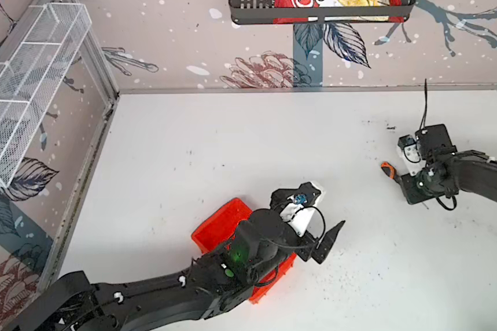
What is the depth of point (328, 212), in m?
0.980
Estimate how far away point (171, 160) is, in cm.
108.0
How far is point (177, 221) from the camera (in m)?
0.968
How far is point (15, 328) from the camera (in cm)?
44.8
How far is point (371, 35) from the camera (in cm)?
115.5
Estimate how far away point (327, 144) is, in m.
1.105
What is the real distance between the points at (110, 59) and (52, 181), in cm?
37.9
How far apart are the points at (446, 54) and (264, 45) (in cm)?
51.8
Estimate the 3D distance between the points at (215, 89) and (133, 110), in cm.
24.2
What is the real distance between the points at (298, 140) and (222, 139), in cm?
20.3
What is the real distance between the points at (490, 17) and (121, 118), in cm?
103.7
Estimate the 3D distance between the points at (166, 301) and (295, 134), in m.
0.670
